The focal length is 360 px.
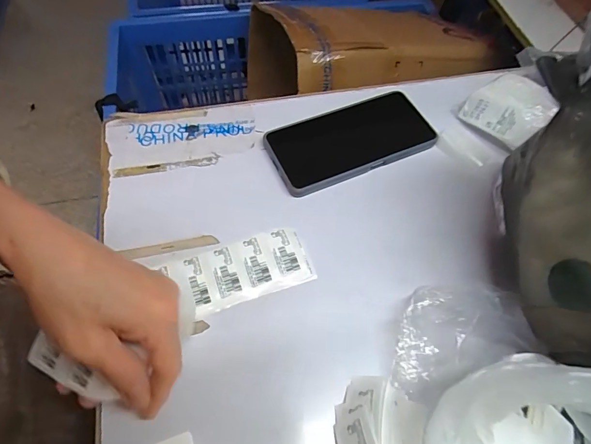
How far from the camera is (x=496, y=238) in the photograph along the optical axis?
0.327m

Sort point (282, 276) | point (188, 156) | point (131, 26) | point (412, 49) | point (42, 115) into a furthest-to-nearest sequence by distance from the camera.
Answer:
point (42, 115) > point (131, 26) > point (412, 49) > point (188, 156) > point (282, 276)

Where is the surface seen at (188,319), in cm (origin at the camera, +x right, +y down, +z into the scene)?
(-8.3, 7.6, 28.3)

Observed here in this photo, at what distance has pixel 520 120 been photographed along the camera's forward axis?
0.357 meters

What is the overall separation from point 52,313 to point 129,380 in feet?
0.200

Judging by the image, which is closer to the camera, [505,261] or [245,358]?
[245,358]

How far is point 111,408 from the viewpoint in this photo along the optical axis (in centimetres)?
25.1

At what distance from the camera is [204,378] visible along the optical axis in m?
0.268

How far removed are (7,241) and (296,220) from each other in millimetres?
222

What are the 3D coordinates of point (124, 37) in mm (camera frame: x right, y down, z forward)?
(-433, -466, 923)

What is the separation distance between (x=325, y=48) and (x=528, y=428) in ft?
1.940

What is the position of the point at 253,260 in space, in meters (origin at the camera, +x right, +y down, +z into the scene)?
(-0.035, 0.032, 0.304)

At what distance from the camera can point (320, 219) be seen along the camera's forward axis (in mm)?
350

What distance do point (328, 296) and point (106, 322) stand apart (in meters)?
0.167

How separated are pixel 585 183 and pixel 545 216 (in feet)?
0.098

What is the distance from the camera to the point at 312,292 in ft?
0.986

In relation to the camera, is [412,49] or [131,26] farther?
[131,26]

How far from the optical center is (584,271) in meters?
0.207

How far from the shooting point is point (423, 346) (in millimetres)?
262

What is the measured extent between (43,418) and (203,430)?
146 millimetres

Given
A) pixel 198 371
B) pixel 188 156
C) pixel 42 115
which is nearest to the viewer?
pixel 198 371

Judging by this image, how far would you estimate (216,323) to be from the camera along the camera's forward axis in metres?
0.283

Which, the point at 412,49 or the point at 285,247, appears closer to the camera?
the point at 285,247
